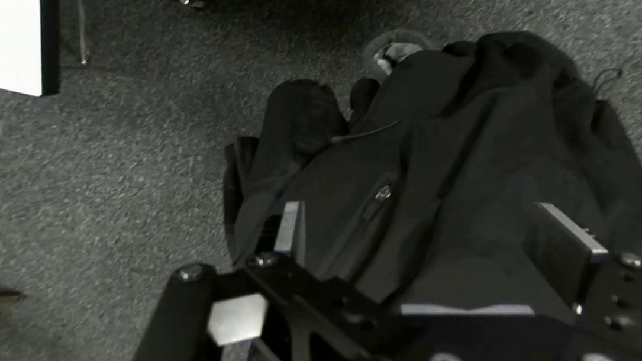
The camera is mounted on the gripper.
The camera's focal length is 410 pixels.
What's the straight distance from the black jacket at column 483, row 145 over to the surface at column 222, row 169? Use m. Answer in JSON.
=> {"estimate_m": 0.940}
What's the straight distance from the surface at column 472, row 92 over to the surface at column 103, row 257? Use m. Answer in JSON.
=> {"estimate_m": 1.268}
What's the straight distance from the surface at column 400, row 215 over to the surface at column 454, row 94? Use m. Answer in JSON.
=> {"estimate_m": 0.160}
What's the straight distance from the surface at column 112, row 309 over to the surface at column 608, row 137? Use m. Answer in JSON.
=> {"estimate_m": 1.446}
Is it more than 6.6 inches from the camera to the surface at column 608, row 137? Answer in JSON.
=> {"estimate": true}
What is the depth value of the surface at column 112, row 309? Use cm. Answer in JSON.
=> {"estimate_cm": 136.3}
